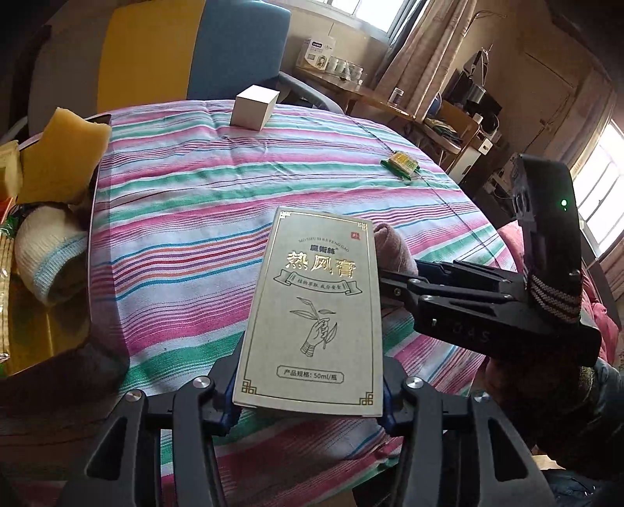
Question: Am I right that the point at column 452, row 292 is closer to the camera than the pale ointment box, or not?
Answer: no

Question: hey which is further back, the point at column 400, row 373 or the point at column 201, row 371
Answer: I'd go with the point at column 201, row 371.

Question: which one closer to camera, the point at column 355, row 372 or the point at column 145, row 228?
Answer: The point at column 355, row 372 is closer.

